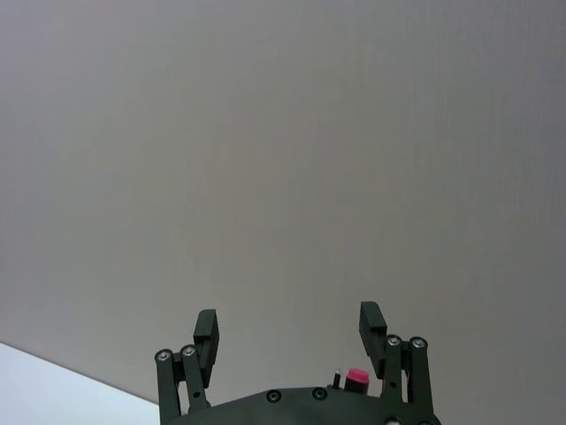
> For this image, determine the depth of the bare grey wall @ (266, 159).
26.6 cm
> For this image, determine the depth of the point at (48, 13).
32.8 cm
> For this image, determine the depth of the point at (303, 214).
26.2 cm
> For this image, determine the depth of the point at (360, 271).
25.1 cm
